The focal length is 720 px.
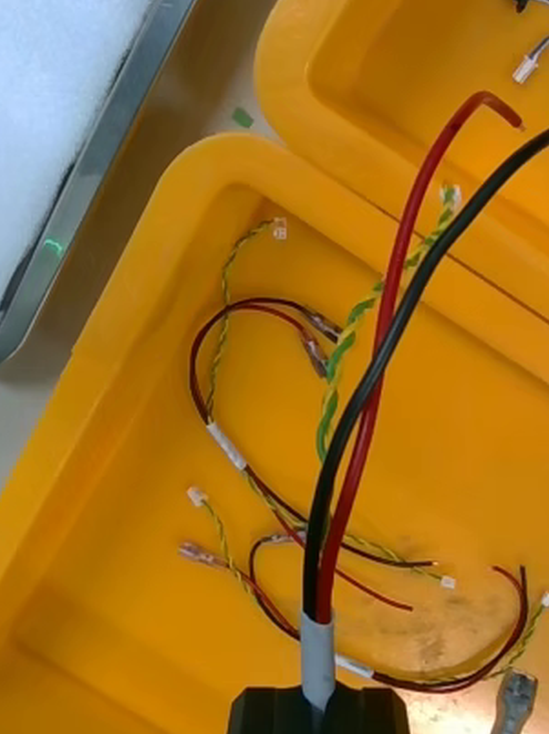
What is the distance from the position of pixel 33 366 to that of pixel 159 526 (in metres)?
0.091

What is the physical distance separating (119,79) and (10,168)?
0.223 feet

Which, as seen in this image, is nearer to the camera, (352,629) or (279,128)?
(279,128)

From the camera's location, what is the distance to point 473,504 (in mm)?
296

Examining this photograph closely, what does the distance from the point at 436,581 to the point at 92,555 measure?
159mm

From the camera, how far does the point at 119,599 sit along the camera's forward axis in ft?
1.145

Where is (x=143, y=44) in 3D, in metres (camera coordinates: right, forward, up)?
(-0.043, 0.238, 0.106)

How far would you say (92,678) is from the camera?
0.368 metres

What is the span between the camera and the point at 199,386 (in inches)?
11.95

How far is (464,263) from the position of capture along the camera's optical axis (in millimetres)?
206

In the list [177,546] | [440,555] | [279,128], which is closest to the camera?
[279,128]

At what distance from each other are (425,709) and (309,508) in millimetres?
116

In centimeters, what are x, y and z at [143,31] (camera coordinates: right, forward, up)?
(-4.3, 23.7, 11.0)

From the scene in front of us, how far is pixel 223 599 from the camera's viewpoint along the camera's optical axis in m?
0.336

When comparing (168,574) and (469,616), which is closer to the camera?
(469,616)

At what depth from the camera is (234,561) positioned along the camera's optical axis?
12.90 inches

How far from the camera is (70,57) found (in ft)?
0.877

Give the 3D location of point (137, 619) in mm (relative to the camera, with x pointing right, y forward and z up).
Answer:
(-65, 350, -121)

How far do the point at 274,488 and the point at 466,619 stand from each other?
103 mm

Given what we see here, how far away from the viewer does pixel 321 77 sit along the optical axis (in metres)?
0.213

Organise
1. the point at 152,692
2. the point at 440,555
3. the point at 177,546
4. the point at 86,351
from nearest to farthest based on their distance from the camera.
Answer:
the point at 86,351
the point at 440,555
the point at 177,546
the point at 152,692

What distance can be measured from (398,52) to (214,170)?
0.090m
